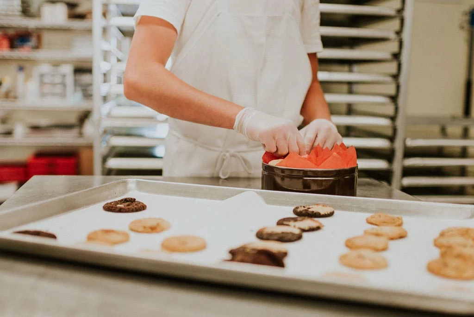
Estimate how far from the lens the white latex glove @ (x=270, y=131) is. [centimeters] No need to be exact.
142cm

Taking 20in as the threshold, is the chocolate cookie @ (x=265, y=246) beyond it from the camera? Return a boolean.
true

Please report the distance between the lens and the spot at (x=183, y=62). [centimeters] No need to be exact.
170cm

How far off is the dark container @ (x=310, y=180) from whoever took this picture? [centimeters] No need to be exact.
126cm

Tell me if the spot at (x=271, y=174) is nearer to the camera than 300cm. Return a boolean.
true

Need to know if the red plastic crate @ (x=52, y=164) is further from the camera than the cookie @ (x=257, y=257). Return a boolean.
true

